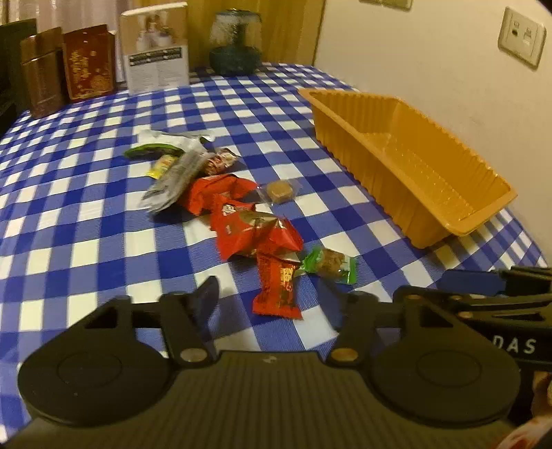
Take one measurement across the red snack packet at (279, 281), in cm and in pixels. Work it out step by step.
True span ≈ 4.0 cm
Opposite edges: (277, 315), (281, 259)
Apparent span = √((281 - 277)² + (315 - 259)²) = 56 px
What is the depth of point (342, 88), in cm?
56.0
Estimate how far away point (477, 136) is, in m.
0.332
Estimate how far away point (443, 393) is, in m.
0.038
